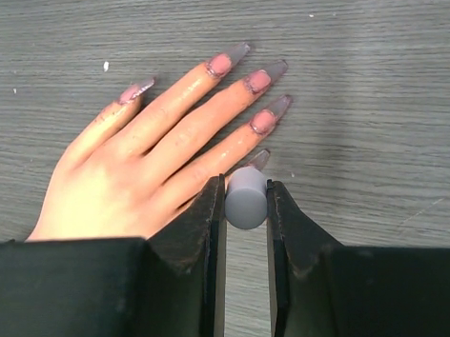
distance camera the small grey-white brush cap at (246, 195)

approximately 125 mm

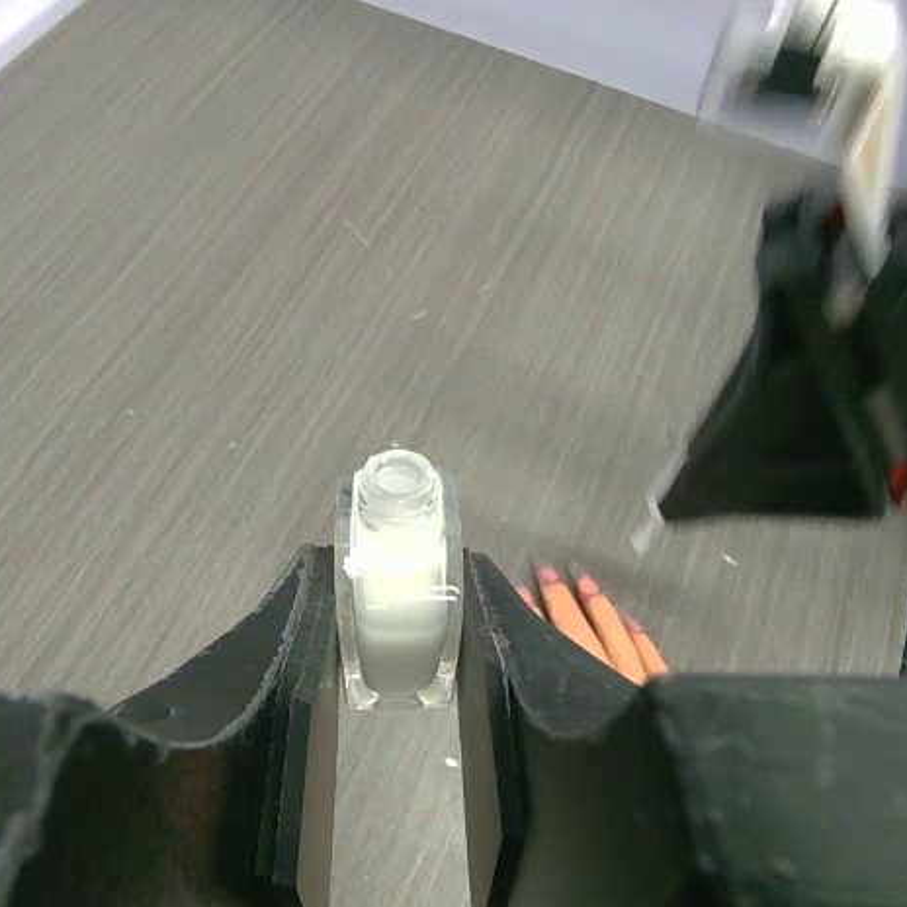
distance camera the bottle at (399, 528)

approximately 119 mm

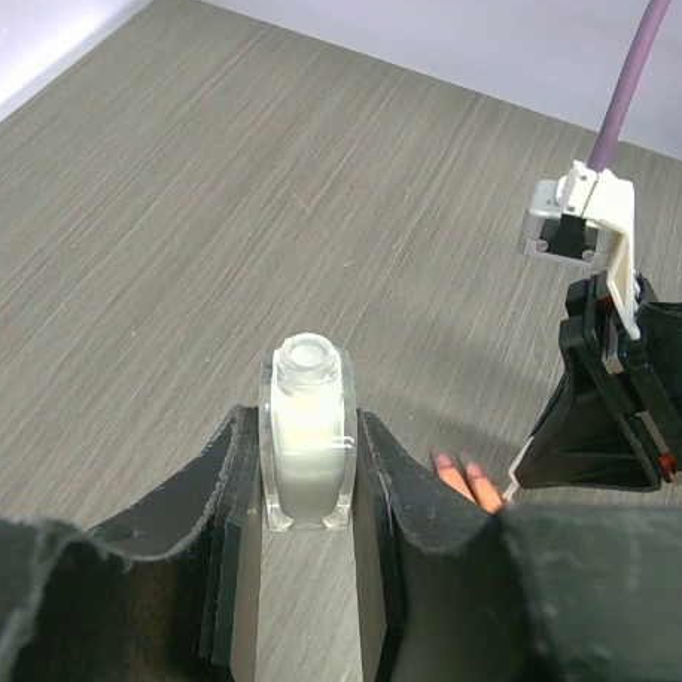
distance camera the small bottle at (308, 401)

approximately 118 mm

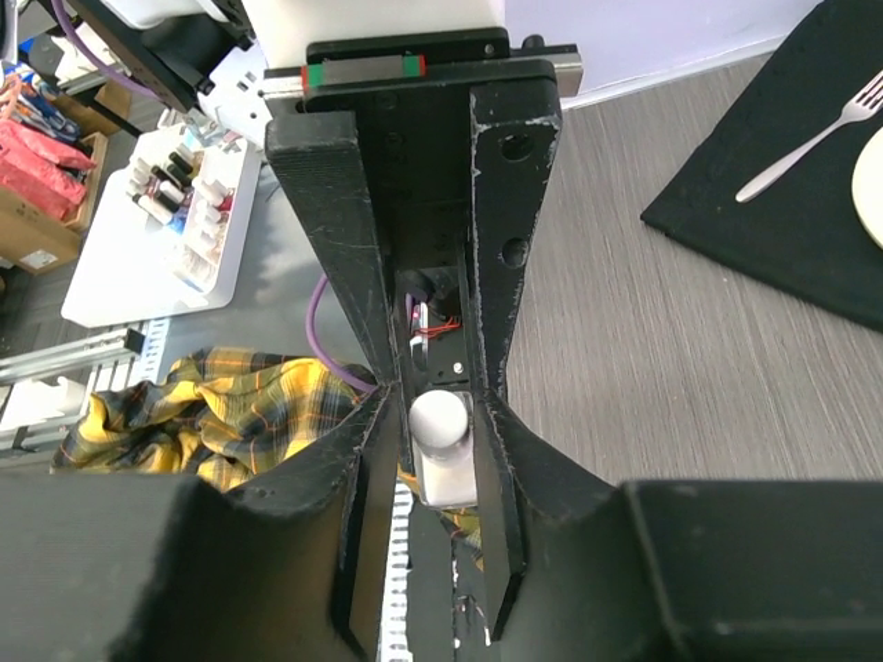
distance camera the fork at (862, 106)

approximately 516 mm

